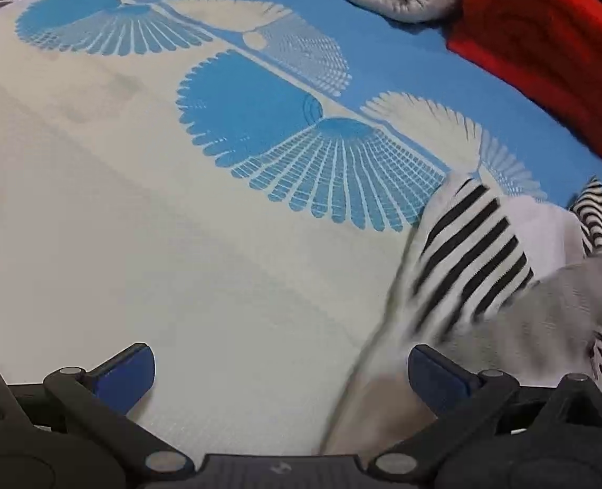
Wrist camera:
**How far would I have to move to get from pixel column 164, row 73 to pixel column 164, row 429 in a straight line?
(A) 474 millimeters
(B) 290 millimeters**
(B) 290 millimeters

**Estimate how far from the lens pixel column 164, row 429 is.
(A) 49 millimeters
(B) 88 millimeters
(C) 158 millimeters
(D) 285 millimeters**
(C) 158 millimeters

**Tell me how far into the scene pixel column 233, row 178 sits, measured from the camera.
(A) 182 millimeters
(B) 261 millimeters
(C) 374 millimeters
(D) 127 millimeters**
(B) 261 millimeters

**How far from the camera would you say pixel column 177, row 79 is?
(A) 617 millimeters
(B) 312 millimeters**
(B) 312 millimeters

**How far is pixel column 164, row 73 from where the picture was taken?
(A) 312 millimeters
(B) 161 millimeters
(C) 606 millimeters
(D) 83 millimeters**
(A) 312 millimeters

